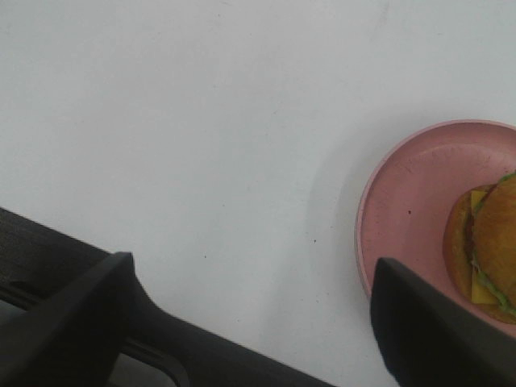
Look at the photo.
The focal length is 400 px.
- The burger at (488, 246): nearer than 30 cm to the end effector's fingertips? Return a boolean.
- true
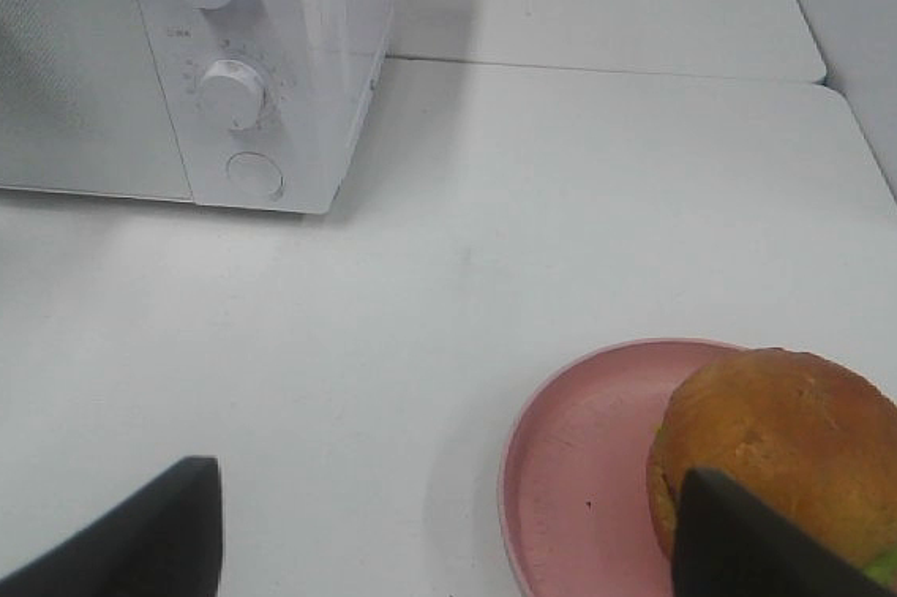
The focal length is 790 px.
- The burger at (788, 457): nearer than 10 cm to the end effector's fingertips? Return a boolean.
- false
